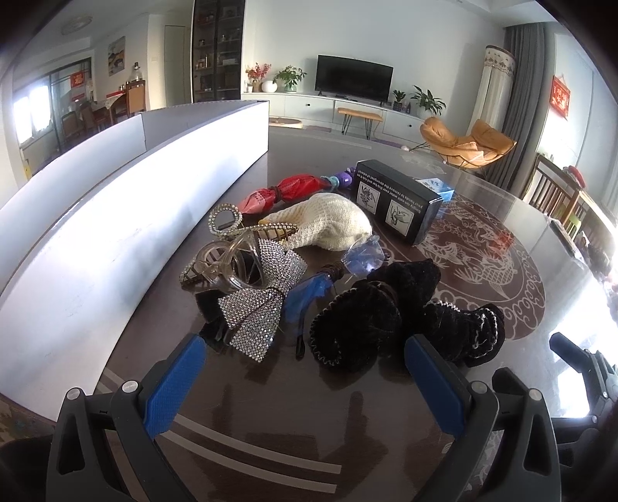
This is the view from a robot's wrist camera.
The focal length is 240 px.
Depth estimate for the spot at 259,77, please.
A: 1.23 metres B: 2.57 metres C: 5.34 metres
B
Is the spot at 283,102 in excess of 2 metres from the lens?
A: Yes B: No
A
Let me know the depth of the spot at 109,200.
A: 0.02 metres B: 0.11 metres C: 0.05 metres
B
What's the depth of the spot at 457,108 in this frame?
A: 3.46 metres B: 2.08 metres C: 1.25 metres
B
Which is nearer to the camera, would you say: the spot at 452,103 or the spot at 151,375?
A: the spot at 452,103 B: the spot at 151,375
B
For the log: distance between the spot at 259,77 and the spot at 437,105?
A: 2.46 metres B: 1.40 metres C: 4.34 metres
A
